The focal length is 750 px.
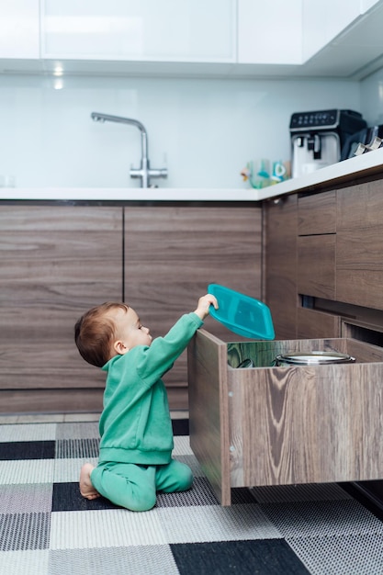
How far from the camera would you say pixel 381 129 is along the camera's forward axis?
261 centimetres

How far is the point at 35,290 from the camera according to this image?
2674mm

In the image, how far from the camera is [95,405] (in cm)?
270

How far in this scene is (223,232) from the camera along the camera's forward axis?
274cm

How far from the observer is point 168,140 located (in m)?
3.25

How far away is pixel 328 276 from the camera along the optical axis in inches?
81.7

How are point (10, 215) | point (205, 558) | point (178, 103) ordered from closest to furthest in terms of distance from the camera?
1. point (205, 558)
2. point (10, 215)
3. point (178, 103)

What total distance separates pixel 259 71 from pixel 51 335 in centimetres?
138

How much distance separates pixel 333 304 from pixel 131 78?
1.57 meters

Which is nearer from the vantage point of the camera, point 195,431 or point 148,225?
point 195,431

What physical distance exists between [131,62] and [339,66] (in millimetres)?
843

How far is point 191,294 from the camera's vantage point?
8.93 feet

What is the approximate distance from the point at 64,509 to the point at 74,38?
1.88 metres

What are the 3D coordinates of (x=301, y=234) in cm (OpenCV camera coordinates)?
(34, -16, 234)

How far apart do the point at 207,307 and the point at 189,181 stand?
1614mm

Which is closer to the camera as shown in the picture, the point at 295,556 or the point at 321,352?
the point at 295,556

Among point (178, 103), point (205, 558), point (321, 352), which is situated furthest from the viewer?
point (178, 103)

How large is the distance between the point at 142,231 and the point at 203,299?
99 centimetres

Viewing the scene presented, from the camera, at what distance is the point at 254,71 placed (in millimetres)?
3094

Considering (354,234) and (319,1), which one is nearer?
(354,234)

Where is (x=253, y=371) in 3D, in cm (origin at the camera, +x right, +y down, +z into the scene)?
(12, 16, 142)

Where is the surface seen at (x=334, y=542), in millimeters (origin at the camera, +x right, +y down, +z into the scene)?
(283, 503, 1479)

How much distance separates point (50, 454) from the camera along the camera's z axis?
2.16m
